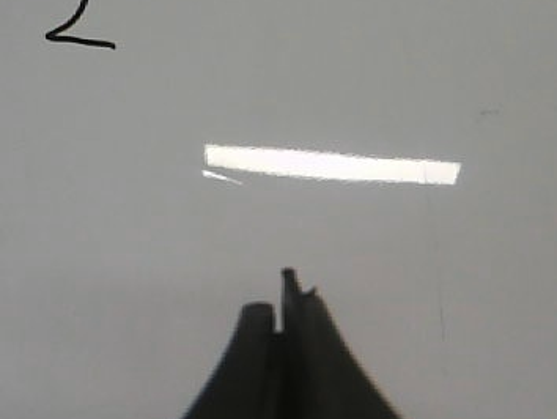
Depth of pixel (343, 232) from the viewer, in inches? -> ~13.9 inches
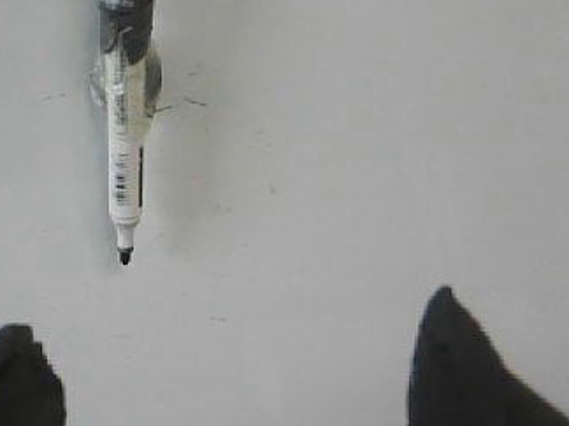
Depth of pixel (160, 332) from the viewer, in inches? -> ~16.1 inches
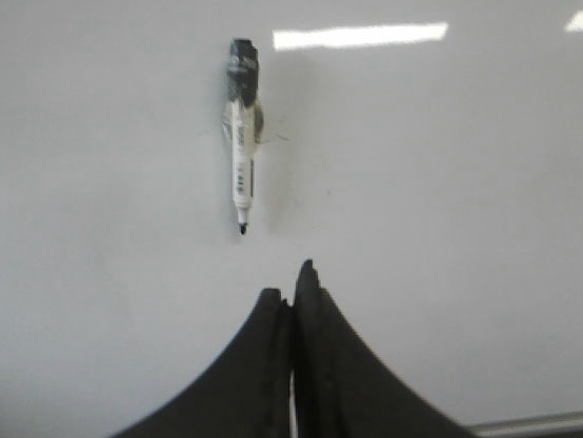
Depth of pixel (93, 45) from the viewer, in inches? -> ~14.2 inches
